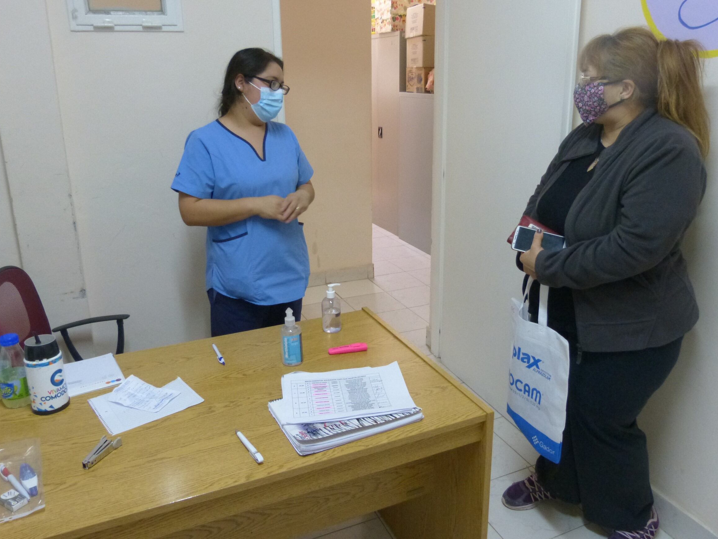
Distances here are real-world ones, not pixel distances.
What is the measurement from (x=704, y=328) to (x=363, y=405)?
1124 millimetres

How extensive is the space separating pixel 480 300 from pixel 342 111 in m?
2.05

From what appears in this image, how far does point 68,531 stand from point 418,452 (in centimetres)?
75

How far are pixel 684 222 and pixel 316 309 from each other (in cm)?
282

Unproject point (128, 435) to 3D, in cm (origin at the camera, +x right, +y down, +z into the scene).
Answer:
(-53, 38, 136)

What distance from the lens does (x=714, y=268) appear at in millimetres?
1725

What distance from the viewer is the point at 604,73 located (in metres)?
1.62

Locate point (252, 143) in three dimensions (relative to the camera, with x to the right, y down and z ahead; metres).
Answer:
(-0.37, -0.43, 2.02)

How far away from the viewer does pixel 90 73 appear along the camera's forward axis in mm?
2232

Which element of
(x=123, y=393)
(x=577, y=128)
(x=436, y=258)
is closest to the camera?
(x=123, y=393)

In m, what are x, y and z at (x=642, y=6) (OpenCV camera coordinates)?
(0.88, -0.81, 1.79)

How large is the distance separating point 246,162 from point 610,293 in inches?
48.6

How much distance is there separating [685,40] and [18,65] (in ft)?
7.20

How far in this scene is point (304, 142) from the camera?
4.19 metres

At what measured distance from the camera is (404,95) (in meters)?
5.18

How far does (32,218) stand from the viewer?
2.23m

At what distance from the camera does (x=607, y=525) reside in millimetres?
1902

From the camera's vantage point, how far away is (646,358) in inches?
67.2

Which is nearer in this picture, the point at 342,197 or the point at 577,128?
the point at 577,128

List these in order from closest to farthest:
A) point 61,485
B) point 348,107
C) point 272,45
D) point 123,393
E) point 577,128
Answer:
1. point 61,485
2. point 123,393
3. point 577,128
4. point 272,45
5. point 348,107

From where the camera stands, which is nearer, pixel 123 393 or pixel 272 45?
pixel 123 393

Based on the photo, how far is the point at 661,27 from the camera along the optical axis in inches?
68.4

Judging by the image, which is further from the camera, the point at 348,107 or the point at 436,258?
the point at 348,107
